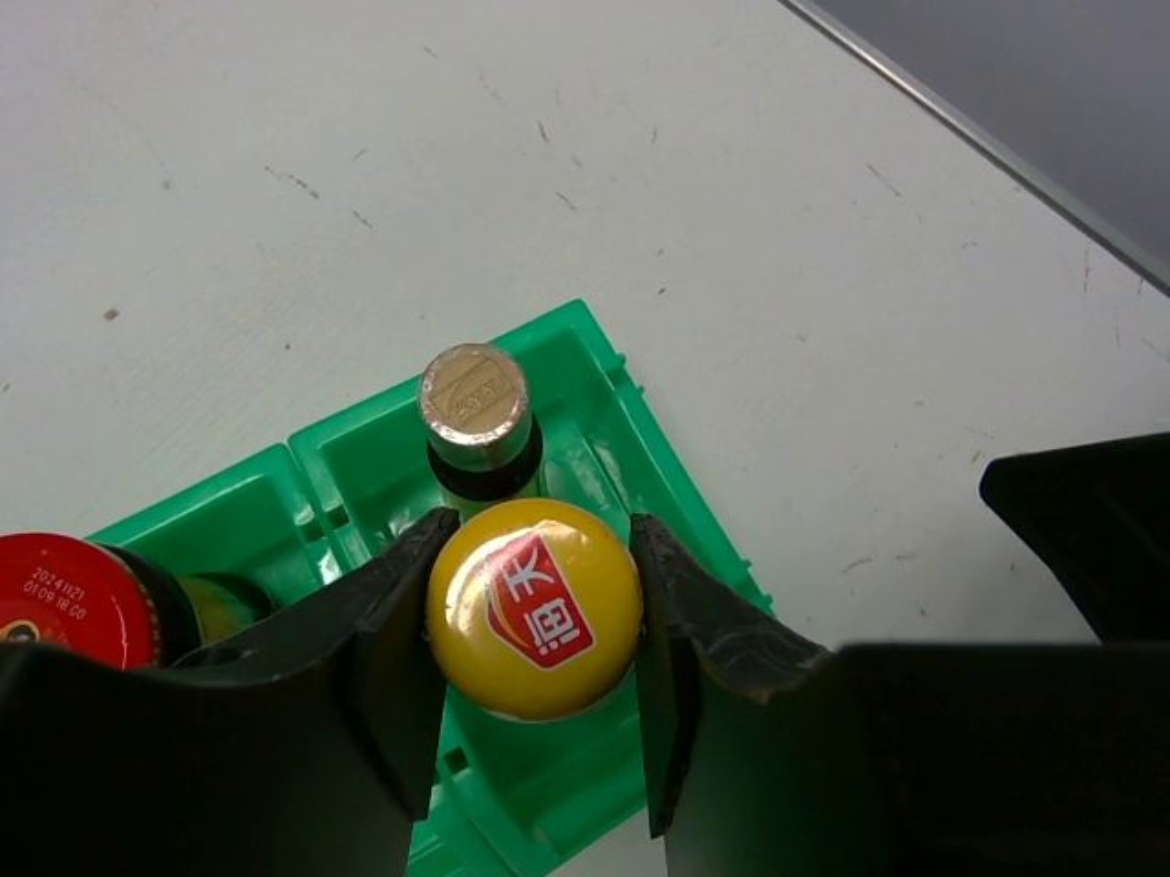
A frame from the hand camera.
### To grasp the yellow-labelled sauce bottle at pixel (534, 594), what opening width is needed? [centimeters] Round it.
approx. 3 centimeters

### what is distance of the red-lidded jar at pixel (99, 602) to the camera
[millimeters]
approx. 178 millimeters

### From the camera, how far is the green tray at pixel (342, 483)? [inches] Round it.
approx. 10 inches

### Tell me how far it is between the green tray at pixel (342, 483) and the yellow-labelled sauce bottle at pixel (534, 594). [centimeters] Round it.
approx. 17 centimeters

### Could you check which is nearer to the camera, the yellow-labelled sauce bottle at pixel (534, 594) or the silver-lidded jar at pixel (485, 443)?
the yellow-labelled sauce bottle

